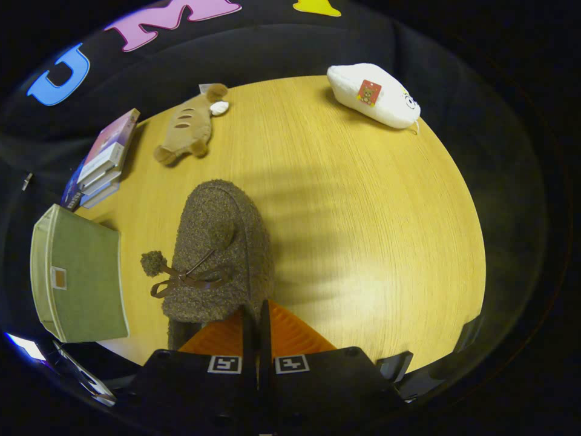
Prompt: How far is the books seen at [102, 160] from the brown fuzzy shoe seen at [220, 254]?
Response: 17.3 inches

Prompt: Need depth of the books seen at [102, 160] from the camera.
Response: 10.9 inches

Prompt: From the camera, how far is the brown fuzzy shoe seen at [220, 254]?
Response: 4.8 inches

